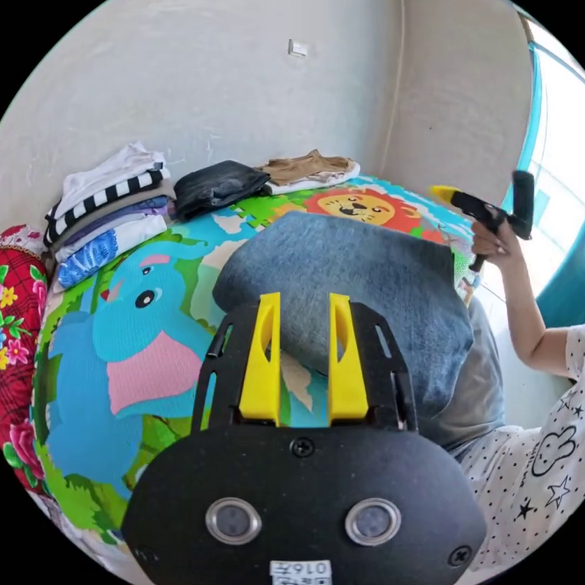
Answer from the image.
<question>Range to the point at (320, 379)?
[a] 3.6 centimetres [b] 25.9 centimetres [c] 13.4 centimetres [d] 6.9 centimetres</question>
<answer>b</answer>
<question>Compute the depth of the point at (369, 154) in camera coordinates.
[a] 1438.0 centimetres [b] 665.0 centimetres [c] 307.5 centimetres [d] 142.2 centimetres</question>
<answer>d</answer>
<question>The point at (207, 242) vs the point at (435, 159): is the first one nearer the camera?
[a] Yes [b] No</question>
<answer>a</answer>
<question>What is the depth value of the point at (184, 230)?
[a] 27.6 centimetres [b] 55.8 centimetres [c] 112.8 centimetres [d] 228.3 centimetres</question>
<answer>b</answer>
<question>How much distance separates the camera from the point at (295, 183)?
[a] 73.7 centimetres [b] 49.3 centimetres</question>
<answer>a</answer>
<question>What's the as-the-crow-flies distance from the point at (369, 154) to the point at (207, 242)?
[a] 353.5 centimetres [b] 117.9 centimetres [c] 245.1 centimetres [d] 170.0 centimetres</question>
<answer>d</answer>
